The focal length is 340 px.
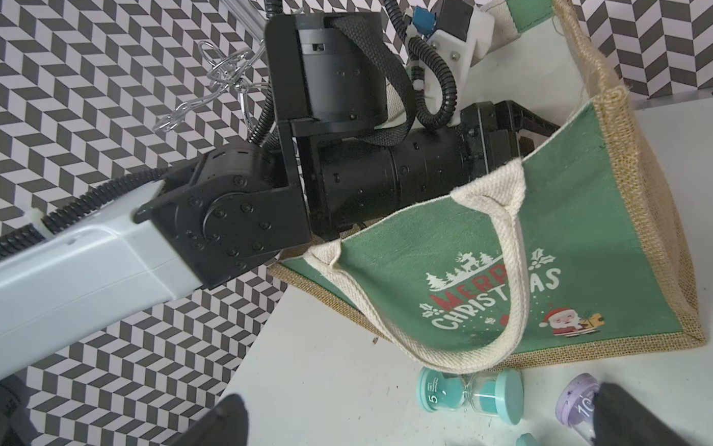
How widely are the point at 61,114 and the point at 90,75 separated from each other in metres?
0.072

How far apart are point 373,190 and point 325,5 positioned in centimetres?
49.0

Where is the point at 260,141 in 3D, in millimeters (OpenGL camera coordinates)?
(-64, 52, -240)

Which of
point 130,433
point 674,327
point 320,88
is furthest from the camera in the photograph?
point 130,433

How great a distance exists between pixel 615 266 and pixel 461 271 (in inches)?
4.07

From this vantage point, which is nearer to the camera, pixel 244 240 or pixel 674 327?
pixel 244 240

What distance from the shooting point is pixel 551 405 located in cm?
29.6

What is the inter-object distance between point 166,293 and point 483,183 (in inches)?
7.58

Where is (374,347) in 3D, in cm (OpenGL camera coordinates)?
(2.9, -16.4, -48.3)

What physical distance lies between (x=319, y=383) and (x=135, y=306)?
1.171 feet

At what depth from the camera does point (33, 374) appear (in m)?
0.593

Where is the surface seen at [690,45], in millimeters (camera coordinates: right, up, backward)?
(372, 186, -334)

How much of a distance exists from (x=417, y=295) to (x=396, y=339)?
3.5 cm

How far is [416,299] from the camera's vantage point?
0.265m

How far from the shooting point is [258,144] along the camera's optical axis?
0.240m

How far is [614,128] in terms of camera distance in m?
0.139

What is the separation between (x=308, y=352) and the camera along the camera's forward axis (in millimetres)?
576

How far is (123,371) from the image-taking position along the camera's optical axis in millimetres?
658

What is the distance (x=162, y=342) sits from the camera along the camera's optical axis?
69.0cm

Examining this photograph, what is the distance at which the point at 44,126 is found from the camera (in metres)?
0.566

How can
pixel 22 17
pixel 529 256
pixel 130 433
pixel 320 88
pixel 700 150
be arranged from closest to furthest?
1. pixel 320 88
2. pixel 529 256
3. pixel 700 150
4. pixel 22 17
5. pixel 130 433

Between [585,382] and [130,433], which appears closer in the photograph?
[585,382]
